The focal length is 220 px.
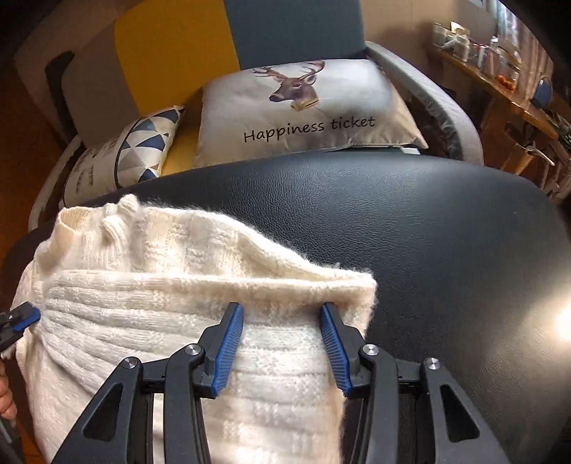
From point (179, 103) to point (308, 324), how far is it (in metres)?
0.747

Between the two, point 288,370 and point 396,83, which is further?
point 396,83

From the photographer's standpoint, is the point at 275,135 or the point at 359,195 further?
the point at 275,135

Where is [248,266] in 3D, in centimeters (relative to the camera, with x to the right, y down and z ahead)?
(-1.9, 1.0, 12.9)

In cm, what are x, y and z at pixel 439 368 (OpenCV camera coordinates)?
(6.0, 4.5, 5.9)

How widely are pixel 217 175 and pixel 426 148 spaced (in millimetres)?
465

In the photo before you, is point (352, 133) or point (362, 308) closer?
point (362, 308)

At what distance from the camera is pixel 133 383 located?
0.173ft

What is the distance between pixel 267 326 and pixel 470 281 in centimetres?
15.4

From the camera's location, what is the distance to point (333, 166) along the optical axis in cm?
18.4

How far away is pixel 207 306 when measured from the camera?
122 millimetres

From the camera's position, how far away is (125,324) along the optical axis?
0.403 feet

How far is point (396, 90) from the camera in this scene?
14.35 inches

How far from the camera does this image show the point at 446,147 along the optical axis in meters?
0.265

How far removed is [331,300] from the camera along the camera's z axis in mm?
111

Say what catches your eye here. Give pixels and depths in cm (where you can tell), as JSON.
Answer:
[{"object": "triangle-patterned cushion", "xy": [142, 150], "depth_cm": 44.0}, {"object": "sweater", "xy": [178, 285], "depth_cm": 12.8}, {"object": "cluttered wooden shelf", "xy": [500, 71]}]

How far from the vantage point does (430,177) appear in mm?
167

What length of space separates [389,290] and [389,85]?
1.648 feet
